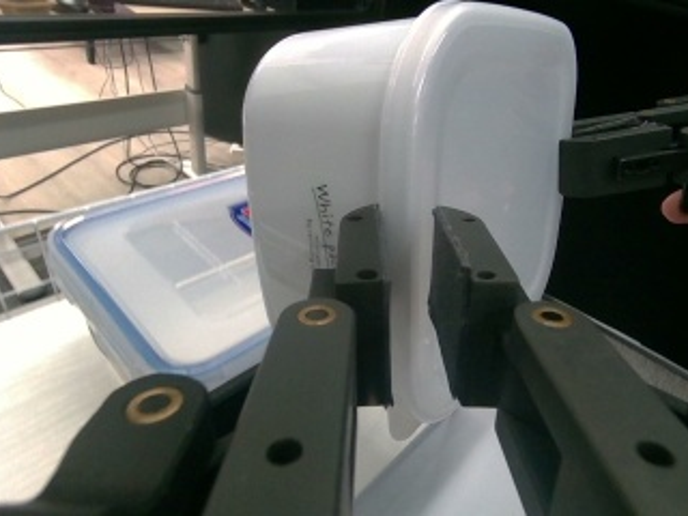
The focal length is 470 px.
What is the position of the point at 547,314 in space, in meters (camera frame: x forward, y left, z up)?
(0.077, -0.035, -0.010)

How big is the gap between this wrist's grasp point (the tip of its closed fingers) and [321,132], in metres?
0.06

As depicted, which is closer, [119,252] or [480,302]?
[480,302]

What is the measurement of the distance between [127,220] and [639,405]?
22.6 cm

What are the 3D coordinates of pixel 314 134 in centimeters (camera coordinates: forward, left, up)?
(14.1, 0.8, 3.7)

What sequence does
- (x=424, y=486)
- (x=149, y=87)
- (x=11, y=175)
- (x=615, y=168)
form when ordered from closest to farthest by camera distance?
1. (x=615, y=168)
2. (x=424, y=486)
3. (x=11, y=175)
4. (x=149, y=87)

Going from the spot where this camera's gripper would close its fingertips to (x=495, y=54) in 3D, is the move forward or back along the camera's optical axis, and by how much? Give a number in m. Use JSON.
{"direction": "forward", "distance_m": 0.031}

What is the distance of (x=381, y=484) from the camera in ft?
1.37

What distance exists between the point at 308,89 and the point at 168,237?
0.378 ft

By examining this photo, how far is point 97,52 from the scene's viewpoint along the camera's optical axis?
261.9 cm

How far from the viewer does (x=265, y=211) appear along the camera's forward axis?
16.9 cm

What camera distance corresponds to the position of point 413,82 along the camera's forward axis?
11.1cm

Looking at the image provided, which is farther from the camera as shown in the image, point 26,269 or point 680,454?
point 26,269

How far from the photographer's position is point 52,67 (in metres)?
2.45

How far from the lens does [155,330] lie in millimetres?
180

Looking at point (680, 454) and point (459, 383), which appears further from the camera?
point (459, 383)

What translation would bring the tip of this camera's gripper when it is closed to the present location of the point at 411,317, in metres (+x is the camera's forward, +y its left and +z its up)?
(0.015, -0.001, -0.010)

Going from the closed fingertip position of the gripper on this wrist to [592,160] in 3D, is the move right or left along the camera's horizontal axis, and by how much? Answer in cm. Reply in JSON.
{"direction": "right", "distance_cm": 7.9}

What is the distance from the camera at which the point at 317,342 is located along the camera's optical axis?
0.226ft

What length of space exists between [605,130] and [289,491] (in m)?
0.19

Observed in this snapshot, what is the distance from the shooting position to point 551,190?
190 millimetres

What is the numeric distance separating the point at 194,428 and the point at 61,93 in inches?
103.18

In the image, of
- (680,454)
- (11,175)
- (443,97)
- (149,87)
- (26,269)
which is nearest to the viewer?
(680,454)

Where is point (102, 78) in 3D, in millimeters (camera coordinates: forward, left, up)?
(2439, 1227, 916)

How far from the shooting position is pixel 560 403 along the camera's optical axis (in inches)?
2.31

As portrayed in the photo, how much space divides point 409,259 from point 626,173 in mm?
113

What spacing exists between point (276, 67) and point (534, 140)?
100 mm
